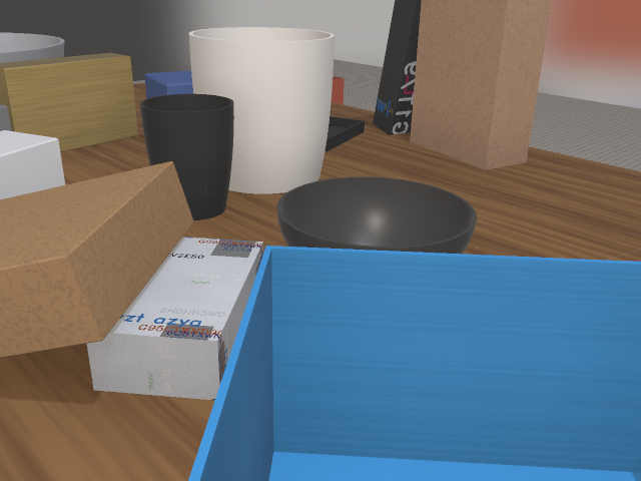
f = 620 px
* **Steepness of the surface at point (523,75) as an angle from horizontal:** 90°
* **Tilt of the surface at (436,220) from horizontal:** 63°
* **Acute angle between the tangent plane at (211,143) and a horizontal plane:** 86°
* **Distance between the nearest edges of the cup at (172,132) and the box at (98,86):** 5 in
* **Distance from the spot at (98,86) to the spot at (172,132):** 7 in
